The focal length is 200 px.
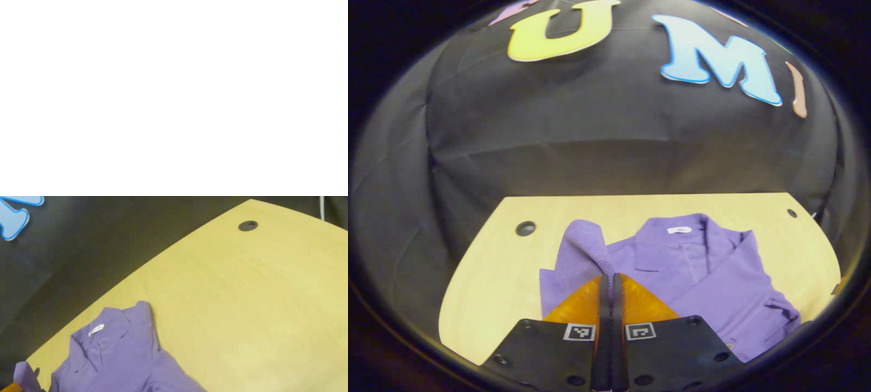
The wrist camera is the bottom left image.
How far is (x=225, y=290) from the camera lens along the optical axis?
1.245ft

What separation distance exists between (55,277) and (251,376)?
1.911 ft

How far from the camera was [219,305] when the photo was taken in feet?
1.180

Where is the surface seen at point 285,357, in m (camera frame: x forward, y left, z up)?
(0.229, -0.155, -0.092)

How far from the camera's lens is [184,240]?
1.971 ft

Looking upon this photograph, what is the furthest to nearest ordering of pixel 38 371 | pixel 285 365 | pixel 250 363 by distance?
pixel 38 371
pixel 250 363
pixel 285 365

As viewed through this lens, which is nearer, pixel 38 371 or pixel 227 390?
pixel 227 390

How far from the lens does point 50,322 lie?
2.047 feet

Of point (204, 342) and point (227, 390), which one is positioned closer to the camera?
point (227, 390)

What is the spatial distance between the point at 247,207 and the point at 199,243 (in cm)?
23.4

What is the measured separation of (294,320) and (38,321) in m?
0.759

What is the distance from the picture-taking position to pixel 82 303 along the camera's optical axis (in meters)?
0.624

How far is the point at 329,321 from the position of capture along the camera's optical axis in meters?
0.223

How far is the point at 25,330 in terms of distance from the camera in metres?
0.596

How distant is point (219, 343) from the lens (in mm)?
303

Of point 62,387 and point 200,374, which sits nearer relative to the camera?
point 200,374

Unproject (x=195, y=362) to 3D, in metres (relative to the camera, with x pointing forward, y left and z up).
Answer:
(0.301, -0.037, -0.124)

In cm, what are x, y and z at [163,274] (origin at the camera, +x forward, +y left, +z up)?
(52.8, 2.7, 5.9)

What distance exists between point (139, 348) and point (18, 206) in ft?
1.695

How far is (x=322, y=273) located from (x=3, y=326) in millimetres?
967

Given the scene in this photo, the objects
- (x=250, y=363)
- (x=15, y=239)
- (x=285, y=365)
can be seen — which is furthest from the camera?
(x=15, y=239)

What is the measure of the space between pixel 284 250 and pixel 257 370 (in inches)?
11.16

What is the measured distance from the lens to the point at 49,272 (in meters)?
0.510
